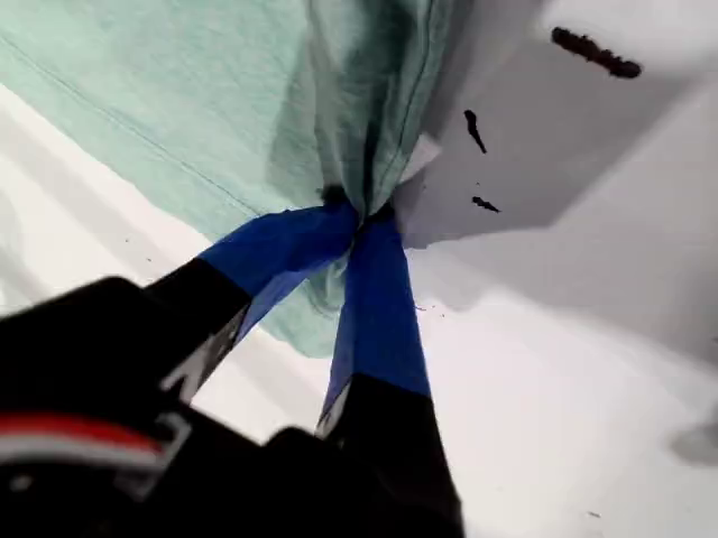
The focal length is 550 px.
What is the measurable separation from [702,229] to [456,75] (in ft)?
0.17

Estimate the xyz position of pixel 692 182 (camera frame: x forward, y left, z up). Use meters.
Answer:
(0.094, -0.057, 0.015)

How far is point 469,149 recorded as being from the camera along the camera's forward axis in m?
0.11

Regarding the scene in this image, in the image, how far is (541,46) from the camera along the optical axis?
0.09 meters

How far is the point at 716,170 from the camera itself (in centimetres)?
9.1

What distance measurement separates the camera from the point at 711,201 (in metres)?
0.09

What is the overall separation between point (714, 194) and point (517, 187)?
0.110 ft

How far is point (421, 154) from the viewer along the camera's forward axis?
120mm

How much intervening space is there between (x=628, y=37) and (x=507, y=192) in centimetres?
3.7

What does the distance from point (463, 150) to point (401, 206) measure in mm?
24

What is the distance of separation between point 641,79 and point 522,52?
0.02 meters

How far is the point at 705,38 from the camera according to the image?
0.08 meters

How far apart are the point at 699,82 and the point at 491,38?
33 mm

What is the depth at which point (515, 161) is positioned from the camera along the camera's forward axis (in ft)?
0.36

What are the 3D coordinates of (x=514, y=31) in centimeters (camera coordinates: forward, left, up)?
(9.4, -2.7, 4.0)

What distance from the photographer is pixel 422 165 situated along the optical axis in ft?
0.40

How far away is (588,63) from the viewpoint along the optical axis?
0.298ft

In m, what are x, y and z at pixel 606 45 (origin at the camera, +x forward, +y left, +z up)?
(0.087, -0.039, 0.035)
